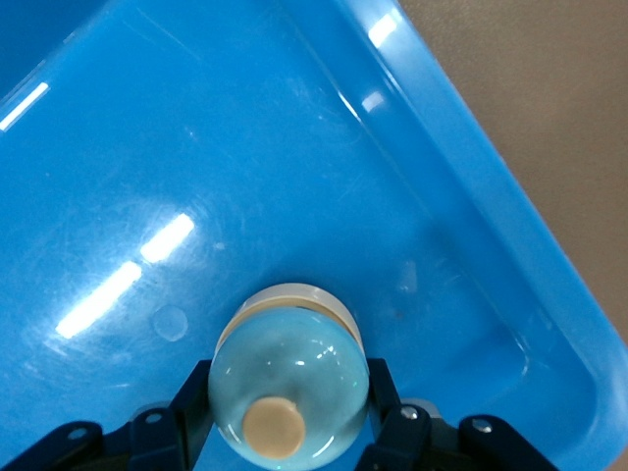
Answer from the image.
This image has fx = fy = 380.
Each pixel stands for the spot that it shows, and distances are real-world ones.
how far apart the spot at (315, 359) and the spot at (60, 455)
=> 0.072 m.
I need to know which is nearer the camera, the spot at (307, 86) or the spot at (415, 59).
=> The spot at (415, 59).
Q: distance between the spot at (89, 20) and the spot at (415, 59)?
=> 0.120 m.
Find the real distance, not the image one, between the spot at (553, 428) and the spot at (307, 86).
=> 0.156 m.
What's the camera depth reading for the spot at (337, 444)?
=> 0.124 m.
Quick one: depth of the spot at (60, 455)?
=> 0.095 m.
Estimate depth: the spot at (315, 359).
=> 0.124 m.
